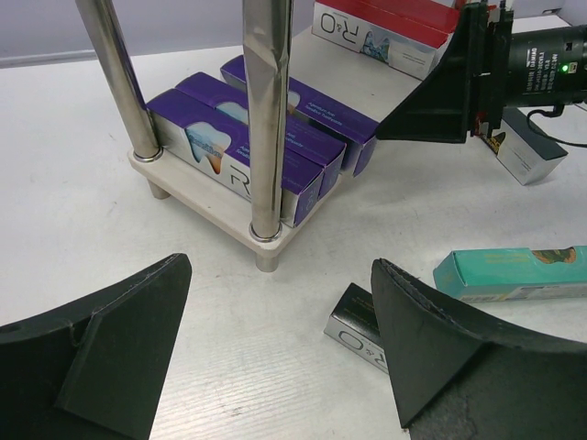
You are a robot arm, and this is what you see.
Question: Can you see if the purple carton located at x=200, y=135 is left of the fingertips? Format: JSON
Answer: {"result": true}

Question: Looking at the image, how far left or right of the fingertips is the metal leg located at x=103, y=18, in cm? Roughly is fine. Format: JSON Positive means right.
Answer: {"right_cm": -13}

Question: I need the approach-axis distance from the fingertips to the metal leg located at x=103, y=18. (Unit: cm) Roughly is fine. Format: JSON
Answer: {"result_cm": 19}

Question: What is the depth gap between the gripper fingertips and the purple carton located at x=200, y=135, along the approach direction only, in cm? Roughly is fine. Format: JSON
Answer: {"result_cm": 19}

